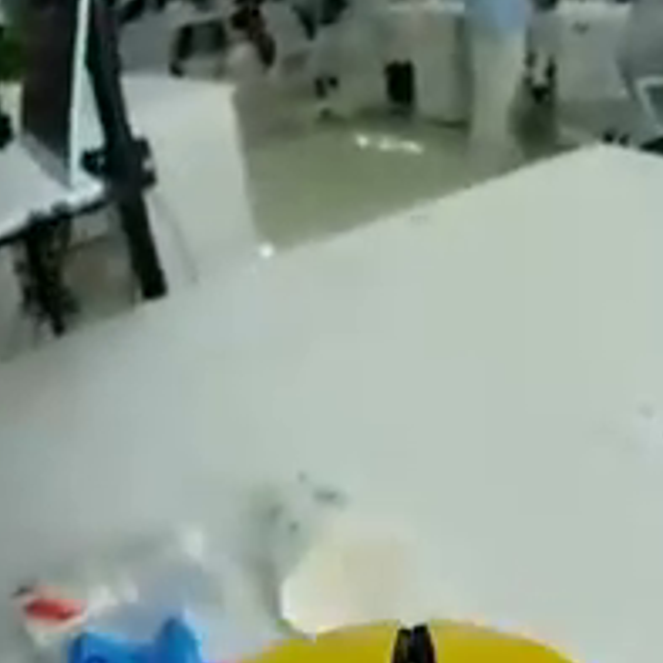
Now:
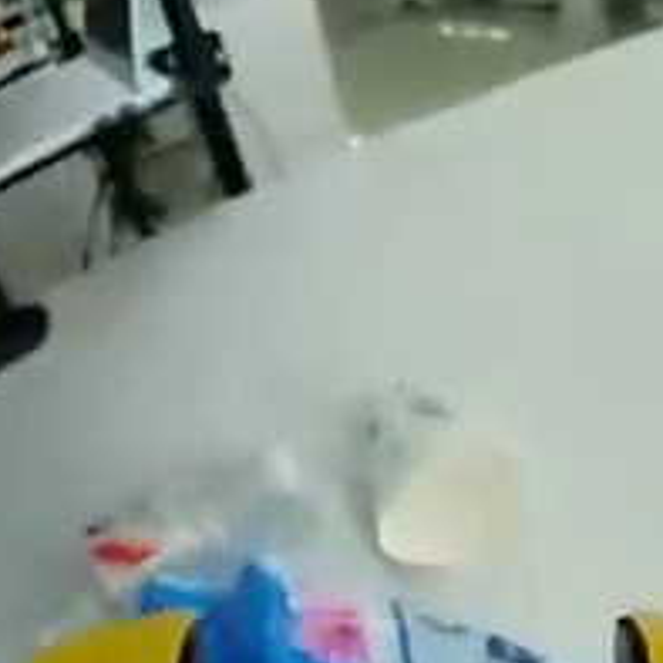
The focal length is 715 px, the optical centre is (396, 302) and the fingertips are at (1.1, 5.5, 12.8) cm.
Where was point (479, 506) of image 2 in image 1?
[371, 583]
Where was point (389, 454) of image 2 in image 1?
[287, 534]
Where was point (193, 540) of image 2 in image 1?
[111, 601]
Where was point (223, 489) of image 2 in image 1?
[139, 557]
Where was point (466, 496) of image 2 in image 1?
[359, 574]
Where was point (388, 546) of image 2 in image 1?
[288, 613]
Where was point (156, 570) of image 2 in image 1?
[85, 626]
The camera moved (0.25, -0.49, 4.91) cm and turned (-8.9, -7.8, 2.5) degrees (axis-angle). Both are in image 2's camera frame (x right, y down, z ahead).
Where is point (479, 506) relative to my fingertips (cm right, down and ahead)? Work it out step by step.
Same point in image 1: (371, 583)
Lens distortion: too large to triangulate
Depth by eye ≈ 31.9 cm
Right of the camera ≈ 3.8 cm
Down from the camera ≈ 9.4 cm
Offset = (right, down, depth) − fingertips = (3.8, 9.4, 31.9) − (1.1, 5.5, 12.8) = (2.7, 3.9, 19.1) cm
Would the fingertips close on that exact spot? no
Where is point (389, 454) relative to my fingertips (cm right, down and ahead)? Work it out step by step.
Same point in image 1: (287, 534)
Lens distortion: too large to triangulate
Depth by eye ≈ 31.3 cm
Right of the camera = (x − centre x) × depth ÷ focal length = (389 − 396) × 31.3 ÷ 715 = -0.3 cm
Down from the camera = (y − centre y) × depth ÷ focal length = (454 − 302) × 31.3 ÷ 715 = 6.7 cm
Offset = (right, down, depth) − fingertips = (-0.3, 6.7, 31.3) − (1.1, 5.5, 12.8) = (-1.4, 1.2, 18.5) cm
Would the fingertips close on that exact spot? no
